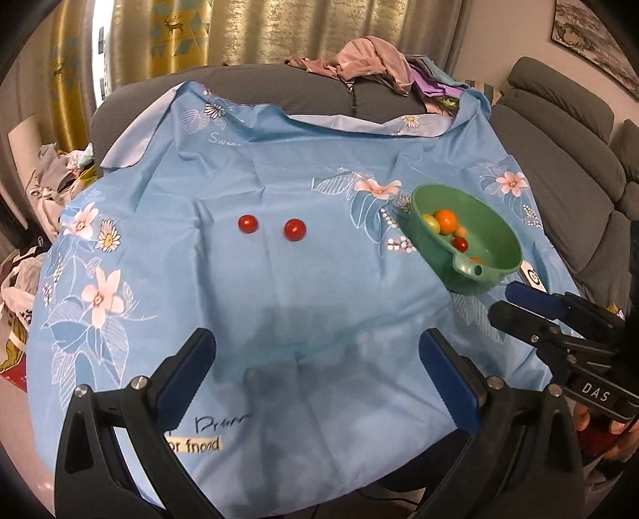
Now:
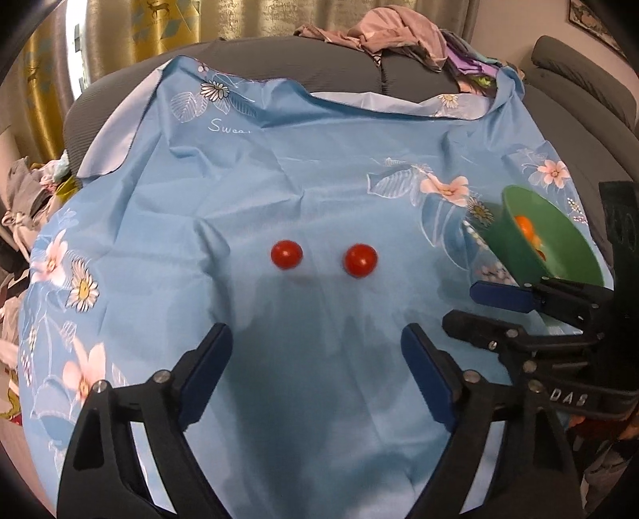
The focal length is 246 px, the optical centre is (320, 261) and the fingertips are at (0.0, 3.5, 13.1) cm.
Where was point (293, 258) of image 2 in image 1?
[251, 226]
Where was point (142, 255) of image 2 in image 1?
[154, 219]
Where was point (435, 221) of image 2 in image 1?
[361, 209]
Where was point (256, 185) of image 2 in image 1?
[236, 182]
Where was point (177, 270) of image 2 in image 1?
[177, 226]
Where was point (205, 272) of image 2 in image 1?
[195, 226]
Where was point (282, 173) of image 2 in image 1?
[255, 174]
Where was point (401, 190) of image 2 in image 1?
[339, 189]
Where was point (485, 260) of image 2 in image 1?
[392, 235]
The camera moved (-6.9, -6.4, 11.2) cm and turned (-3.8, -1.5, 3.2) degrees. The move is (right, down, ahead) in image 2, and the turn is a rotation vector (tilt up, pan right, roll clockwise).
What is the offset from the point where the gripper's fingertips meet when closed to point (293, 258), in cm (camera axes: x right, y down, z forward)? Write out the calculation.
Same point in image 1: (251, 226)
Lens distortion: small
With the camera's turn undone = (251, 226) rotated by (3.8, 1.5, -3.2) degrees = (255, 213)
Shift in y = 213 - 258 = -45 px
Pixels from centre = 213 - 261 = -48 px
Depth = (focal length * move down - pixels from centre * move ahead) / shift = (246 * (-6.4) - (-48) * 11.2) / (-45) = (-1574.4 - (-537.6)) / (-45) = -1036.8 / (-45) = 23.0 cm
Right of the camera = (x - centre x) * depth / focal length = (293 - 320) * 23.0 / 246 = -2.5 cm
Down from the camera = (y - centre y) * depth / focal length = (258 - 261) * 23.0 / 246 = -0.3 cm
From the fingertips = (right, down, depth) - fingertips = (-2.5, -0.3, 23.0) - (0.0, 3.5, 13.1) = (-2.5, -3.8, 9.9) cm
Is that point where the fingertips would close? no
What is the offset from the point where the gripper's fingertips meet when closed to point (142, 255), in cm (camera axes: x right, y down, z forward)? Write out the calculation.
Same point in image 1: (154, 219)
Lens distortion: too large to triangulate
Depth ≈ 19.2 cm
Right of the camera ≈ -17.2 cm
Down from the camera ≈ -0.5 cm
From the fingertips = (right, down, depth) - fingertips = (-17.2, -0.5, 19.2) - (0.0, 3.5, 13.1) = (-17.2, -4.0, 6.1) cm
Is that point where the fingertips would close? no
